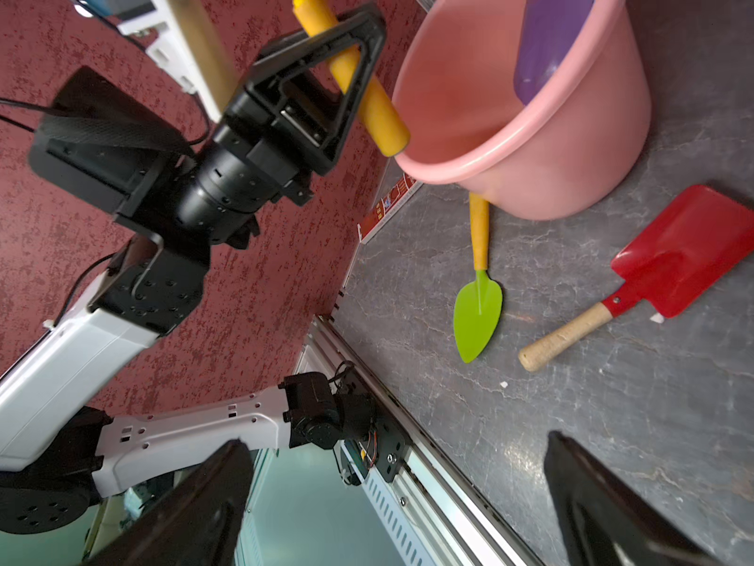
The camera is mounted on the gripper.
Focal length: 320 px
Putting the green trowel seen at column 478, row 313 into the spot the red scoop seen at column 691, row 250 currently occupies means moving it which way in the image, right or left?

Right.

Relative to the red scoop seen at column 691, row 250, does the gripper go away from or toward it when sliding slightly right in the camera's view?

Toward.

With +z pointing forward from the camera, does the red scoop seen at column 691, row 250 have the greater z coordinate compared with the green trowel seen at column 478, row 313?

No.

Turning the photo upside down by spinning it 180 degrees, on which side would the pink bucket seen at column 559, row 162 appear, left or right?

Left.

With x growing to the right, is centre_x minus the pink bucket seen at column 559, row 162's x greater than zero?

No.

